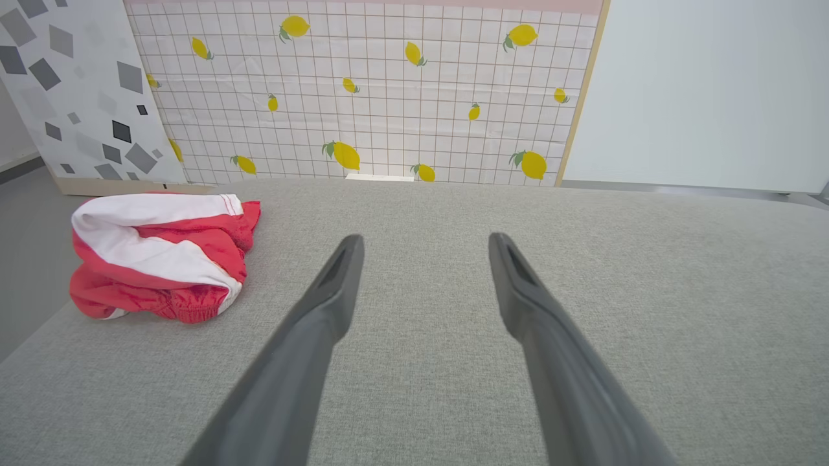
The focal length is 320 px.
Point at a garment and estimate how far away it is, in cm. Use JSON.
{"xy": [158, 263], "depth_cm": 24.4}
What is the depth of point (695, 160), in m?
1.082
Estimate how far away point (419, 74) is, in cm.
85.8
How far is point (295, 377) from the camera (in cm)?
6.3
